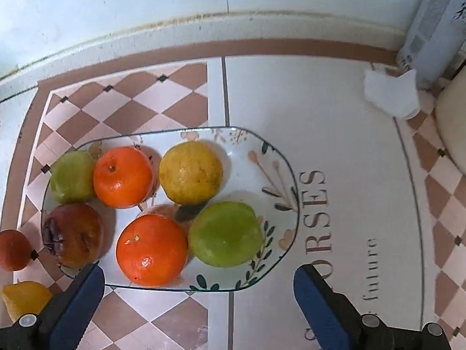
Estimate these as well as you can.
The direct distance between the lemon @ 191,171 and the brown fruit @ 11,248 works out to 23.2 cm.
The lemon @ 191,171 is approximately 5.5 cm in width.
The lemon @ 191,171 appears at a camera distance of 21.2 cm.
